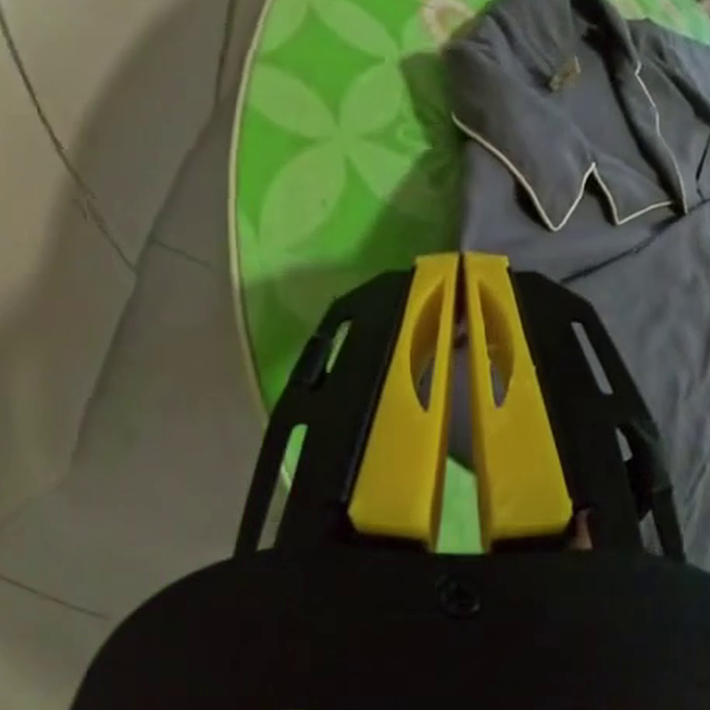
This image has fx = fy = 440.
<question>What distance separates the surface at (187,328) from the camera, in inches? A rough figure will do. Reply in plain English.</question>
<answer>The depth of the surface at (187,328) is 41 inches.</answer>
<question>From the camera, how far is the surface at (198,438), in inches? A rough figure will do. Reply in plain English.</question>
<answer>The depth of the surface at (198,438) is 40 inches.</answer>
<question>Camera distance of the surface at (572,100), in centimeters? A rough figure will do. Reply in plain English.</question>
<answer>From where the picture was taken, the surface at (572,100) is about 28 centimeters away.</answer>
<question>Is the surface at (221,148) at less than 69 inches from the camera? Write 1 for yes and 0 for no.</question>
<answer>1</answer>
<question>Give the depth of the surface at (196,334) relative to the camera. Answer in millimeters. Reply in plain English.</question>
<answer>From the viewpoint of this photo, the surface at (196,334) is 1041 millimeters away.</answer>
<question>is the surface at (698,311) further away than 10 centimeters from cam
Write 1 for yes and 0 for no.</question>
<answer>1</answer>
